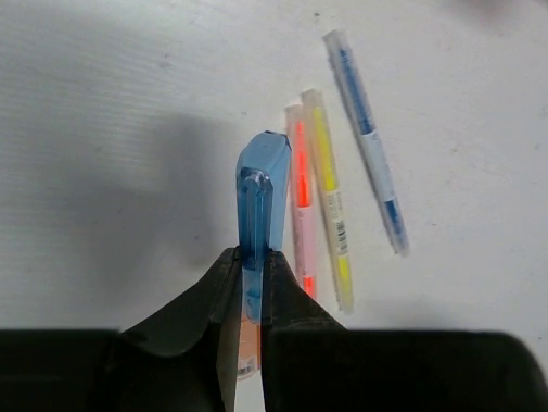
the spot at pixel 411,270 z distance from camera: 29.9 centimetres
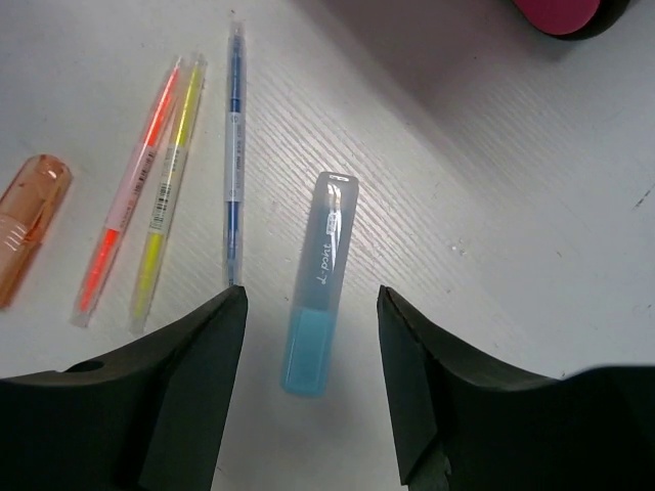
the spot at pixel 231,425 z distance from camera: 21.4 centimetres
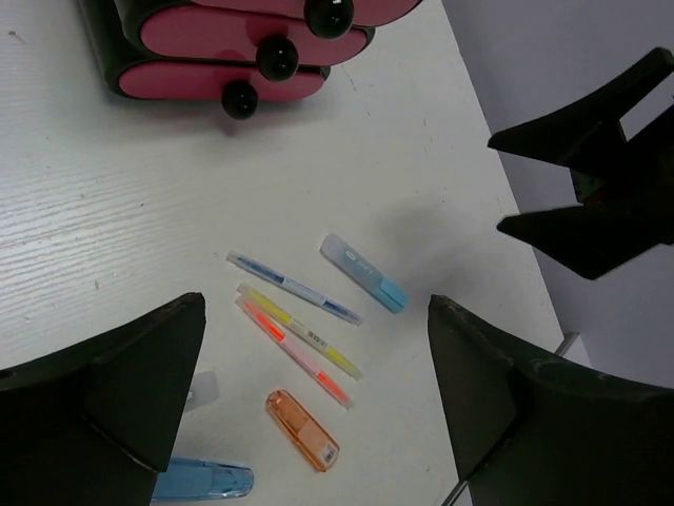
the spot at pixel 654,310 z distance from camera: 62.8 centimetres
